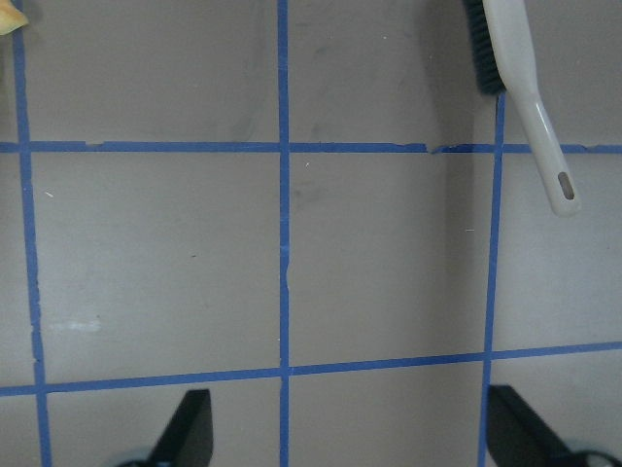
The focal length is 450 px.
horizontal and vertical gripper correction for the handle: right 22 cm / up 9 cm
the handle forward separation from the jaw tips along the tool axis: 27 cm
